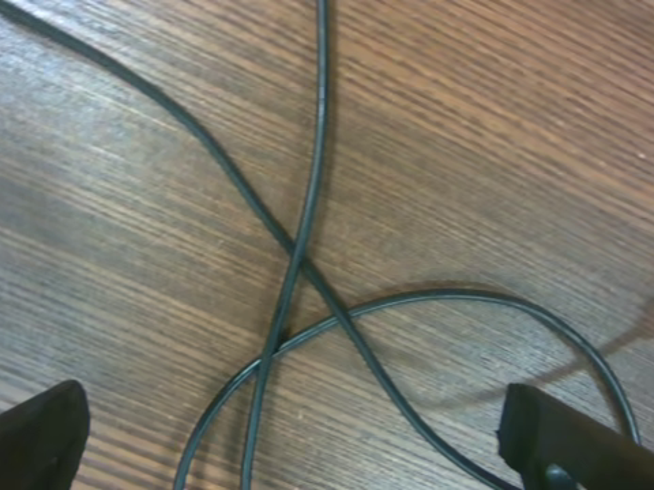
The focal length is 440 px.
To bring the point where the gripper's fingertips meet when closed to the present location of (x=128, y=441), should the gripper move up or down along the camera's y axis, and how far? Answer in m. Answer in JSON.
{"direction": "down", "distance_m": 0.029}

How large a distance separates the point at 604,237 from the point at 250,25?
131 millimetres

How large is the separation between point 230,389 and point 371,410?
1.83 inches

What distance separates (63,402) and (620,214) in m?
0.165

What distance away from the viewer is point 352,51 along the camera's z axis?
134mm

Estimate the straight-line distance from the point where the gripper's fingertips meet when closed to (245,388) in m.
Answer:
0.053

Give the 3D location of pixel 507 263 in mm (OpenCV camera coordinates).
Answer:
(58, 6, 146)

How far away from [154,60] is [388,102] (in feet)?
0.235

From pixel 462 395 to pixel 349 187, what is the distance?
3.10 inches

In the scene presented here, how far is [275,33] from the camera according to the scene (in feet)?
0.430

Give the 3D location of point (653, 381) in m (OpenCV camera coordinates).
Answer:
(0.111, 0.047, 0.156)

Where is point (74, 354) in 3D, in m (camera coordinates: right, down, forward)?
(-0.080, 0.035, 0.134)

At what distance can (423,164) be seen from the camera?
0.140m

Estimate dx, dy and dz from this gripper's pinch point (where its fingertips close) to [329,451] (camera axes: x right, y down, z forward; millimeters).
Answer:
(6, 34, 52)

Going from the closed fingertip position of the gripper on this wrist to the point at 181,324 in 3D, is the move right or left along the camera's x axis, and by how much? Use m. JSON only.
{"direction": "left", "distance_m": 0.040}

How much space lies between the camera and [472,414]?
0.150 meters

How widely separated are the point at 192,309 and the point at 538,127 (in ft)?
0.404

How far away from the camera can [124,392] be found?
0.137m

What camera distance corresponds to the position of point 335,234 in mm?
139

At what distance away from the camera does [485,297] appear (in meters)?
0.145

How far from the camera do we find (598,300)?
0.494ft

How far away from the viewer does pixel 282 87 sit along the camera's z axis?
0.436ft
